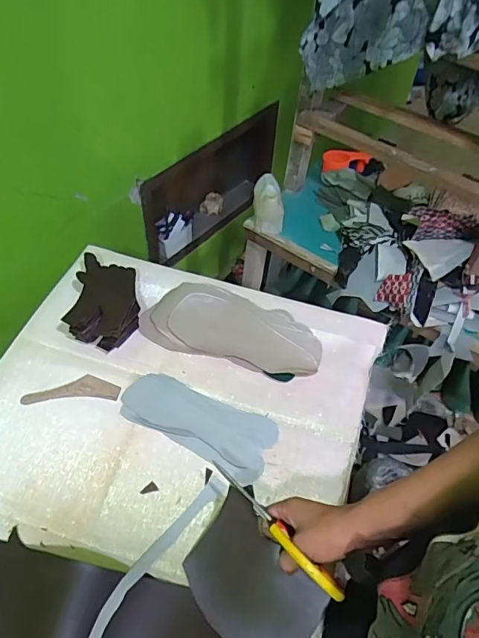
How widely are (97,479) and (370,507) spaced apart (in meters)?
0.387

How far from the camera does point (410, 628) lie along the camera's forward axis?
32.2 cm

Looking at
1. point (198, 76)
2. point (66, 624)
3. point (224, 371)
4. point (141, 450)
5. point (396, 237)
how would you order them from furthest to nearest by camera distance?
point (198, 76) → point (396, 237) → point (224, 371) → point (141, 450) → point (66, 624)

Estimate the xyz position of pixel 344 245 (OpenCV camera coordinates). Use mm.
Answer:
(251, -176, 1113)

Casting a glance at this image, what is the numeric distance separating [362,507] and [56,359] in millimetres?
536

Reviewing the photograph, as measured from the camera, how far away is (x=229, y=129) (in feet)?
4.843

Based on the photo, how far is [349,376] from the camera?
782mm

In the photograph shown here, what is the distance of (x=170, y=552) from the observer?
60.4cm

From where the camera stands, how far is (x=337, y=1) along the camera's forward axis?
2.715ft

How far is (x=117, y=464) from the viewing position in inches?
26.71

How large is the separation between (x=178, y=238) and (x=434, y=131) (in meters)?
0.795

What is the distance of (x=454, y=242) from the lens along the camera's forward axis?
108.4 cm

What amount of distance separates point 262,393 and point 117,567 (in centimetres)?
32.9

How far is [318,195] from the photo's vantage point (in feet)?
3.999

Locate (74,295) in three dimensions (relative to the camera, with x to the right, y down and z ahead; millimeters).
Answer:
(-304, -43, 845)

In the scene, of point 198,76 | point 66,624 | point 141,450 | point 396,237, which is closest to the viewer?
point 66,624

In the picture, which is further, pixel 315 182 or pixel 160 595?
pixel 315 182

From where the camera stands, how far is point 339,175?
1218 millimetres

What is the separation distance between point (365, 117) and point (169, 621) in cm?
107.0

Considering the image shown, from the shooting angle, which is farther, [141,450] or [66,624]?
[141,450]

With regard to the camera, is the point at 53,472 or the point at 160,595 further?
the point at 53,472

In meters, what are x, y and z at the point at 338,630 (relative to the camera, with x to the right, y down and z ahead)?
(0.103, 0.324, 0.474)

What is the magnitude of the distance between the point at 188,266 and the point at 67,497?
3.383ft
